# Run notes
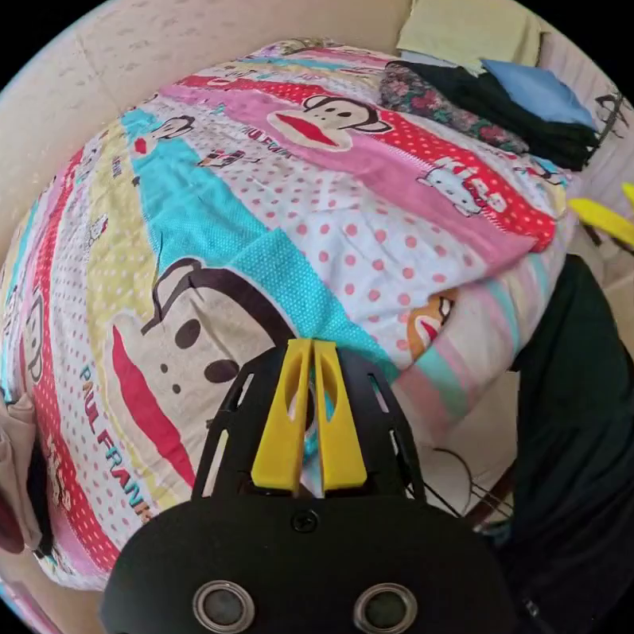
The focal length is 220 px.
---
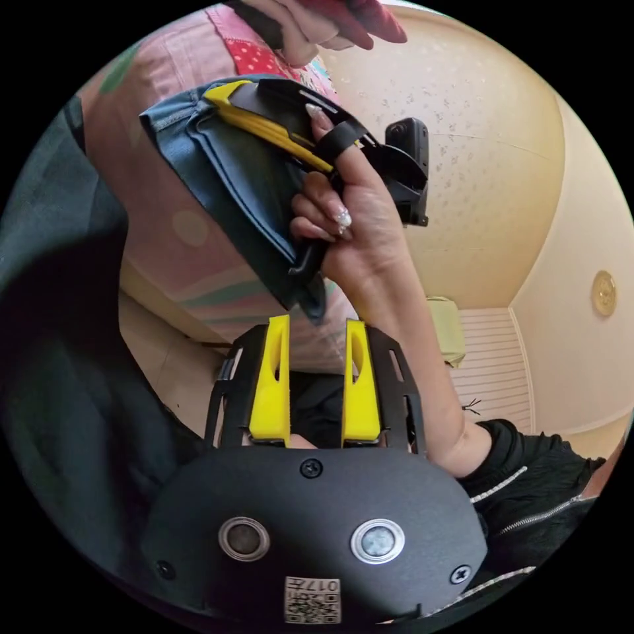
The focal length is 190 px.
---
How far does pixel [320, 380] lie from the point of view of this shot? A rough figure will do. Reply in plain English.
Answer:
From the look of it, pixel [320, 380] is 26 inches from the camera.
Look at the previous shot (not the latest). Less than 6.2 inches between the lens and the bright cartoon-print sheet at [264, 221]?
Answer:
nope
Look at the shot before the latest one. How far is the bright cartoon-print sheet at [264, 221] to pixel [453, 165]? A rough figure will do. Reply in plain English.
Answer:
The straight-line distance between the bright cartoon-print sheet at [264, 221] and pixel [453, 165] is 11 inches.
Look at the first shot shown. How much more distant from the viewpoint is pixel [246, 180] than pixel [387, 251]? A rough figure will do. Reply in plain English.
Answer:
Taking pixel [387, 251] as the reference, pixel [246, 180] is farther away by 3 inches.
